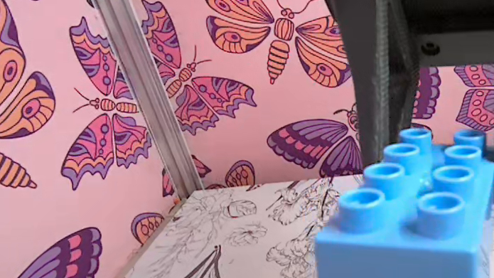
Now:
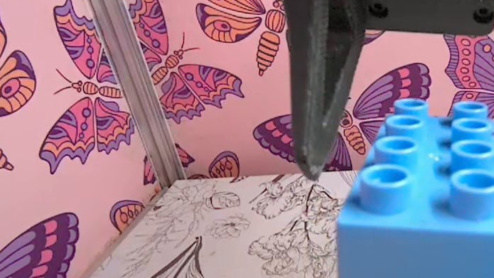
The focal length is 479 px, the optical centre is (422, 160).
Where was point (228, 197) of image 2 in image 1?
[245, 205]
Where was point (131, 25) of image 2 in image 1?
[145, 41]
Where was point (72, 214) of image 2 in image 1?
[95, 228]
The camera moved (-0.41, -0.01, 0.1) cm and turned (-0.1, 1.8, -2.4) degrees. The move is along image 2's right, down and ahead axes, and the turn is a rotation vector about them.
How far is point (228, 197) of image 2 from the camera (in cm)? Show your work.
Same point in image 1: (245, 205)
Lens distortion: small
Without the rotation = (245, 205) rotated by (0.1, -1.8, 2.4) degrees = (226, 197)
Shift in x = 226 - 228 = -2 px, too small to triangulate
Estimated depth ≈ 79.1 cm
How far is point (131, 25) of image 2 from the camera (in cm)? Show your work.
Same point in image 1: (145, 41)
Lens distortion: small, but non-square pixels can throw off triangulation
Estimated depth ≈ 76.5 cm
